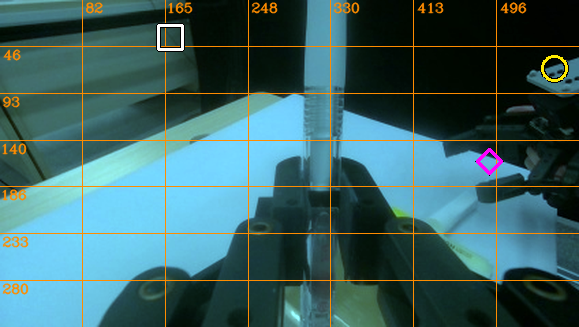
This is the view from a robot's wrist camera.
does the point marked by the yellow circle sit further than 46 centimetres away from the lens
Nope.

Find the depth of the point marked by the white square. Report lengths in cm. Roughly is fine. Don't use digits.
One hundred fifty-nine centimetres.

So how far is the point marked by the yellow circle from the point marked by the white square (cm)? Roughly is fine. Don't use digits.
One hundred sixty-eight centimetres.

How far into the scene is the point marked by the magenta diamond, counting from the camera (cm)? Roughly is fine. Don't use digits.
Forty-nine centimetres.

